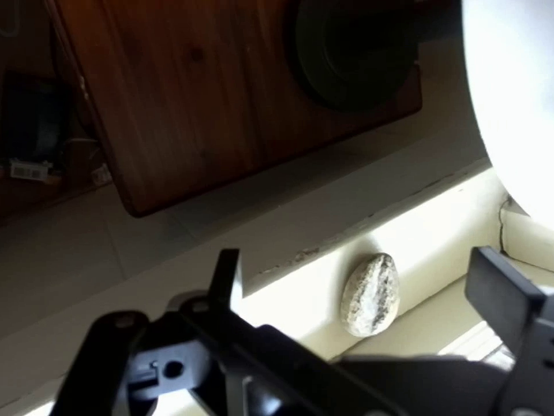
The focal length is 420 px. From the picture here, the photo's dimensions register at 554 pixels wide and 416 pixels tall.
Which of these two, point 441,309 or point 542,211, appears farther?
point 441,309

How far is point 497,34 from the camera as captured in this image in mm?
156

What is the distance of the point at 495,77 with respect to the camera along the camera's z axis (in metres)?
0.163

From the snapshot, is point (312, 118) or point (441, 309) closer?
point (441, 309)

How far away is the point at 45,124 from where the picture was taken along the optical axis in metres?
0.774

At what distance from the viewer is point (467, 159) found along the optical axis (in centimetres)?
35.6

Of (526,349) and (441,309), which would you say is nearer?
(526,349)

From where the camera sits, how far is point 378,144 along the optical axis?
0.551 m

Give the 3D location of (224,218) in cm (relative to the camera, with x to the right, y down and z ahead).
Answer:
(-6.2, 1.2, 49.5)

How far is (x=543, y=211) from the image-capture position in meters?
0.191

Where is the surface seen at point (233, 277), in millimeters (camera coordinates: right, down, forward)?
(-14, 22, 133)

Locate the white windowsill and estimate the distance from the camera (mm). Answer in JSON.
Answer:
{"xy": [303, 300], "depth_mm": 280}

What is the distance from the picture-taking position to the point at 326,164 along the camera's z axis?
0.547 m

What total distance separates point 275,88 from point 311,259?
0.748 ft

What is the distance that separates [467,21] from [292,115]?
0.304 metres

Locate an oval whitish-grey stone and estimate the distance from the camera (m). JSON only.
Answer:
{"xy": [370, 295], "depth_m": 0.272}

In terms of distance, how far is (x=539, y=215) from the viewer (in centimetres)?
19.5

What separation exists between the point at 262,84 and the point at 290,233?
0.168 m

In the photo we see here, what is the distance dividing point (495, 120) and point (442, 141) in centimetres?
30.9
